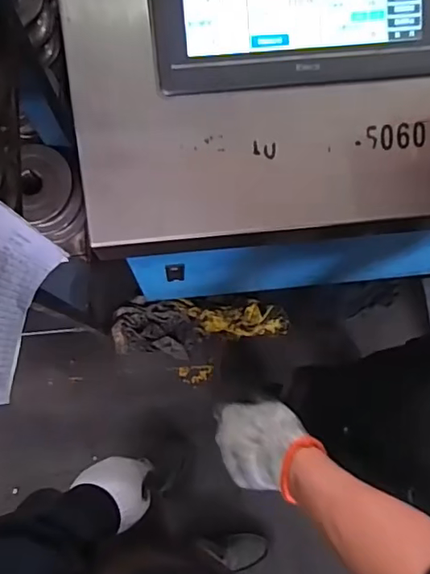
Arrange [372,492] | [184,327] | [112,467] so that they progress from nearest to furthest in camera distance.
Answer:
[372,492] → [112,467] → [184,327]

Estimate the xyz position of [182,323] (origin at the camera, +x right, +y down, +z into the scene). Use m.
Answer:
(-0.097, 0.110, 1.540)

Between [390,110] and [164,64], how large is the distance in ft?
0.742

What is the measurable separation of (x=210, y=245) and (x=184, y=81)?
0.162 meters

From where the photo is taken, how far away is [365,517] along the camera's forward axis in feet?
1.398

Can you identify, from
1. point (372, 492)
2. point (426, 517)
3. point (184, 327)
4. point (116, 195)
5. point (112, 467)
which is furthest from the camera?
point (184, 327)

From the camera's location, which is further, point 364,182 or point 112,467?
point 112,467

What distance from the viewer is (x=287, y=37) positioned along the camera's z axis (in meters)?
0.508

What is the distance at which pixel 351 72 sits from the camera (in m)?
0.521

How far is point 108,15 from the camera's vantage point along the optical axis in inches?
18.99

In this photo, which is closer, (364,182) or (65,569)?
(65,569)

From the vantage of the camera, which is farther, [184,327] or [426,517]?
[184,327]

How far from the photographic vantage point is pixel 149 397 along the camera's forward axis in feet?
4.898

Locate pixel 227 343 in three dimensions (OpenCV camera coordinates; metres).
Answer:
(0.032, 0.163, 1.516)

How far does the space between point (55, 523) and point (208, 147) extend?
14.71 inches

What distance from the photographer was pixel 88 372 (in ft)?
5.209

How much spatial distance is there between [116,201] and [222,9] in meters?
0.200

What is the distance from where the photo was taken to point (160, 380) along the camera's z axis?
1.512m

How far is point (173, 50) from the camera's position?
0.493m

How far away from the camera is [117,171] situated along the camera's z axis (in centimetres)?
50.3

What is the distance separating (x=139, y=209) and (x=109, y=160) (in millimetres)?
53

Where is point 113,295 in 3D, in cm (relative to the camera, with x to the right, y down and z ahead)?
(-28.7, 2.8, 149.6)

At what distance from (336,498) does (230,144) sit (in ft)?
1.113
